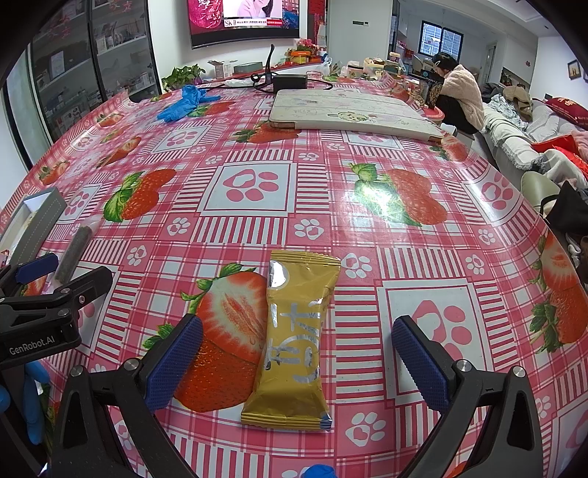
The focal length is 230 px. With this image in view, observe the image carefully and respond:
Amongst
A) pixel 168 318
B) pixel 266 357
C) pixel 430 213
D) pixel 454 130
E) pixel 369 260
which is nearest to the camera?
pixel 266 357

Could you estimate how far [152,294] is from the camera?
0.121m

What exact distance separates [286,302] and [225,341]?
0.128 ft

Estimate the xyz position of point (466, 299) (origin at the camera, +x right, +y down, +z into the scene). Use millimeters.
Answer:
(112, 32, 116)

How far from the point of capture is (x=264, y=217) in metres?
0.158

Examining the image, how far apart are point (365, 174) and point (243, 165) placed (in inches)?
4.45

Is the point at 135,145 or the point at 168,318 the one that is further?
the point at 135,145

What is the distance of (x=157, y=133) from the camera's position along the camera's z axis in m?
0.281

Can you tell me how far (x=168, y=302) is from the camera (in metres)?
0.119

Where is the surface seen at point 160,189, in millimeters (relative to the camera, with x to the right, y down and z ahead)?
(-130, -59, 183)

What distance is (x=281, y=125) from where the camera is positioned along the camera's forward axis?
0.248 meters

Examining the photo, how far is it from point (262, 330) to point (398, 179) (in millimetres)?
173

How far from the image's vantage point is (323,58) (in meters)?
2.668

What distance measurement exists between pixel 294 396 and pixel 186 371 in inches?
2.31

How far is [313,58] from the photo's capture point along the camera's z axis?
2507 millimetres

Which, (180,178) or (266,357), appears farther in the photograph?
(180,178)

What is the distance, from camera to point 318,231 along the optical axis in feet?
0.497
